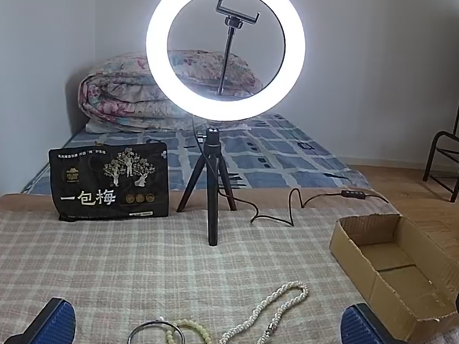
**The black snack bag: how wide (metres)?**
0.144 metres.

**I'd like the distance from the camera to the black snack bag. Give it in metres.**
0.602 metres.

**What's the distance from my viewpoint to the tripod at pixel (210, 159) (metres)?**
0.578 metres.

